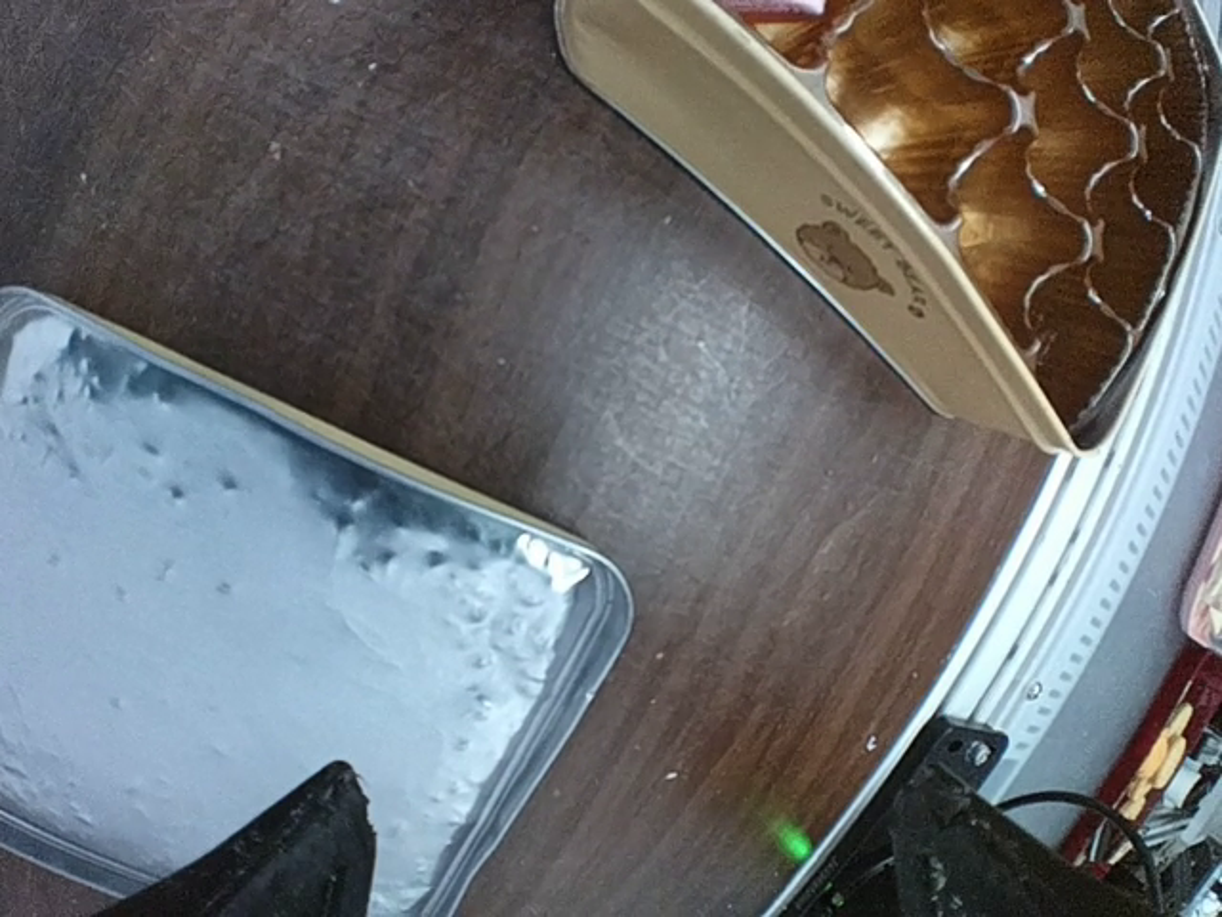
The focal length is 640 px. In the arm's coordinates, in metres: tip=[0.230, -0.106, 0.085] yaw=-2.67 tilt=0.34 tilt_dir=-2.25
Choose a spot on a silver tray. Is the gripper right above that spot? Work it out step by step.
Silver tray: at (249, 600)
Spot straight below the gripper: (542, 600)
Error right in the picture ≈ -0.077 m
Error up in the picture ≈ 0.008 m
Picture right, in the arm's axes = (cos(yaw), sin(yaw)) = (cos(-2.67), sin(-2.67)) = (-0.891, -0.454)
Picture up, in the arm's axes = (-sin(yaw), cos(yaw)) = (0.454, -0.891)
Move = error right * picture right + error up * picture up = -0.077 * (-0.891, -0.454) + 0.008 * (0.454, -0.891) = (0.072, 0.028) m
Target = tip + move = (0.230, -0.106) + (0.072, 0.028) = (0.302, -0.078) m
Length of the move = sqrt(0.072^2 + 0.028^2) = 0.077 m
Lined up (within 0.02 m)? 0.077 >= 0.02, so no
